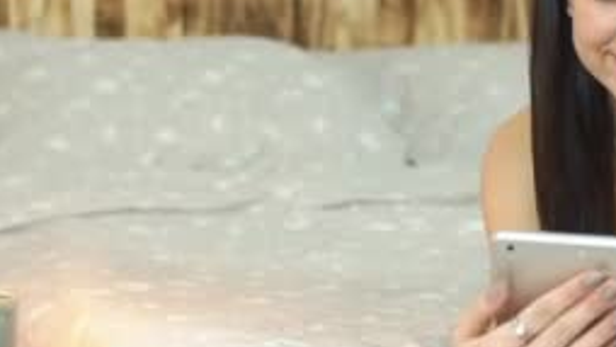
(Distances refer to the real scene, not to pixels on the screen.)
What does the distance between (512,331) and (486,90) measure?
1.83 metres

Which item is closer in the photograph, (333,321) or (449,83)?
(333,321)

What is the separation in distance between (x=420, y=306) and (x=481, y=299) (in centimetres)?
65

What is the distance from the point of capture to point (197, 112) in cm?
324

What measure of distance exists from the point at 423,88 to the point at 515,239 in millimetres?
1885

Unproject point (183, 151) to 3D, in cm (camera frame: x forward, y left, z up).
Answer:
(320, 19, 3)

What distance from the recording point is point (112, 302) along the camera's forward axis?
2.34 m

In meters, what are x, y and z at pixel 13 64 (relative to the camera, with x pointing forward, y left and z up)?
(3.29, 0.46, 0.17)

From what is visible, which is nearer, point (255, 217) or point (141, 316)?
point (141, 316)

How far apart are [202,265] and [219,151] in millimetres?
610

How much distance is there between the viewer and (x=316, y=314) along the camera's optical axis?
2.29 m

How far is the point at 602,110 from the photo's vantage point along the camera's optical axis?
6.55 ft

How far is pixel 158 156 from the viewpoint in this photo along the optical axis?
125 inches

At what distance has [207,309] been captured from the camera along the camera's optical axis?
7.54ft

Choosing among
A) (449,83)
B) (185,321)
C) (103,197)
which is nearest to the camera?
(185,321)

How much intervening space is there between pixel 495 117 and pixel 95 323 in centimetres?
131

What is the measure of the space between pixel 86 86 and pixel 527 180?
4.38ft

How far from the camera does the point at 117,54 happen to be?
3309 millimetres

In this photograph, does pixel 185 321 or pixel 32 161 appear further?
pixel 32 161

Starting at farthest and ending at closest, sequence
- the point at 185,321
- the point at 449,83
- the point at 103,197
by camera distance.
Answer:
the point at 449,83
the point at 103,197
the point at 185,321

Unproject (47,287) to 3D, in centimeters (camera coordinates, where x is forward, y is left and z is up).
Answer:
(248, 30, -13)

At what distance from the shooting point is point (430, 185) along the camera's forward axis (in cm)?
313

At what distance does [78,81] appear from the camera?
324 centimetres
